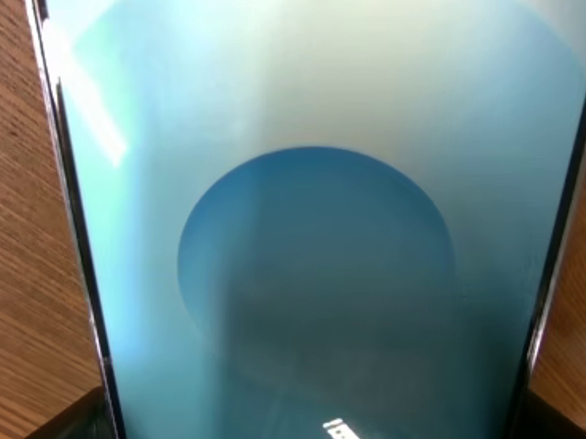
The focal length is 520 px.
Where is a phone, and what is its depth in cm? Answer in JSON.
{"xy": [322, 102], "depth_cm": 6.6}
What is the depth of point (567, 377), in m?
0.232
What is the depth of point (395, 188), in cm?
7.0
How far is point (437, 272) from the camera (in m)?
0.075
